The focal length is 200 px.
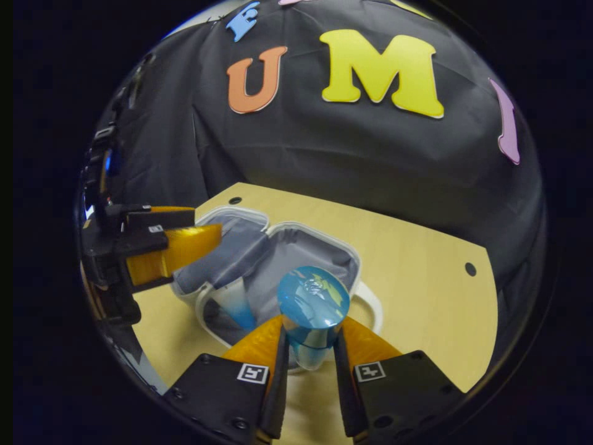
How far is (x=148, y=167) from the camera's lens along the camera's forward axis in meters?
0.666

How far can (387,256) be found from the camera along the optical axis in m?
0.465

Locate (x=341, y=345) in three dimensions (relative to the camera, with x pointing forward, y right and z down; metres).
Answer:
(0.092, 0.024, 0.077)

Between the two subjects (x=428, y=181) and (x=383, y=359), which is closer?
(x=383, y=359)

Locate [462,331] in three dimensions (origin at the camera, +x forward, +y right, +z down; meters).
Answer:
(0.252, 0.345, 0.247)

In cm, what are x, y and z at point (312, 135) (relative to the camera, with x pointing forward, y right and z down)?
(59.6, 4.8, -32.0)

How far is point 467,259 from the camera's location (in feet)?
1.360

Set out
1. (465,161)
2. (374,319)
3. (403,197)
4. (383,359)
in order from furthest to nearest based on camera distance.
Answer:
(403,197), (465,161), (374,319), (383,359)

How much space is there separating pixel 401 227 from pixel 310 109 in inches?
19.77

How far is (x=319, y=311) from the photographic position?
0.083 meters

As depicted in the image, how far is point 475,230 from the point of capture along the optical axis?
51.7 centimetres

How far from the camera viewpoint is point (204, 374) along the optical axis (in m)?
0.056

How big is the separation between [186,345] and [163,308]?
12.1cm

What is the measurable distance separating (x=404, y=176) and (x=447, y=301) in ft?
1.410

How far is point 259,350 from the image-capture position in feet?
0.291

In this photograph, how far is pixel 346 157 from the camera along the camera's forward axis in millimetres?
596

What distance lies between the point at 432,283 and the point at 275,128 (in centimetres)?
68.0

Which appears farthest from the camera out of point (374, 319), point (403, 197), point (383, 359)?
point (403, 197)

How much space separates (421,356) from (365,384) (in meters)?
0.033

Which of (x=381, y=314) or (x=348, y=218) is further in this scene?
(x=348, y=218)

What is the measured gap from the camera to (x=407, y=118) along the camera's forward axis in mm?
450

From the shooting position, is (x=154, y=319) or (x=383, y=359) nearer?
(x=383, y=359)

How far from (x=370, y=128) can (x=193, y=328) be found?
72.6 cm
